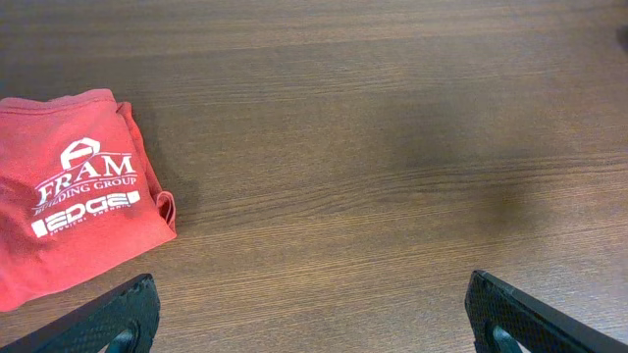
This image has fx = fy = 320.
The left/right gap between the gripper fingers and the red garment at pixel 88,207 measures 8.3 inches to the left.
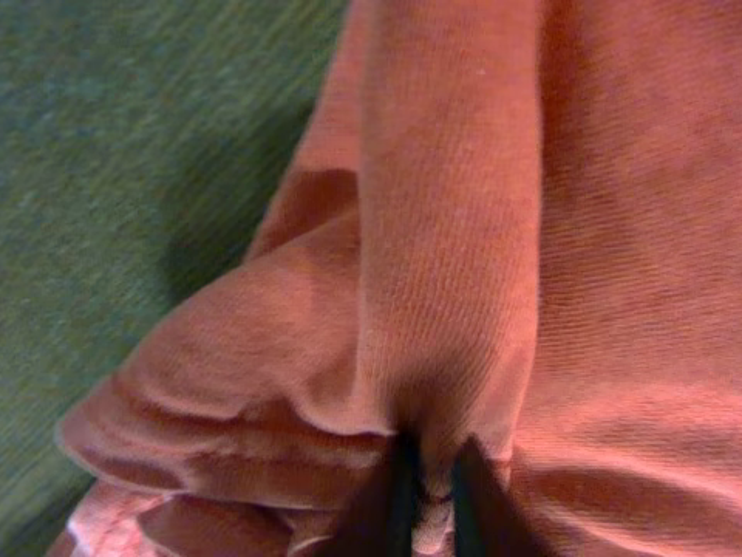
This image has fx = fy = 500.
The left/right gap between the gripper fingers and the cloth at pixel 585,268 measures 1.0 inches to the right.
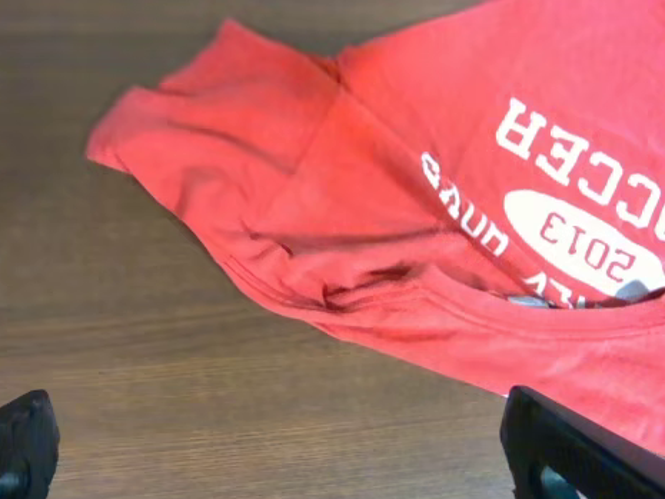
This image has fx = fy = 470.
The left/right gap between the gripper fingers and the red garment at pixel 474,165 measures 6.3 inches to the right.
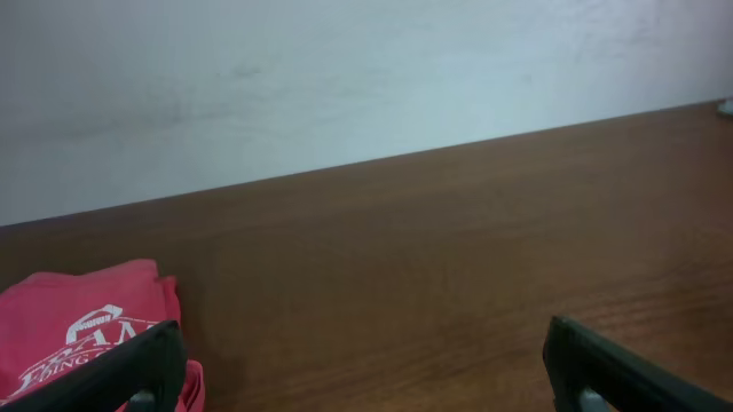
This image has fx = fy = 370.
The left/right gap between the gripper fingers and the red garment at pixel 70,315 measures 9.5 inches to the left.
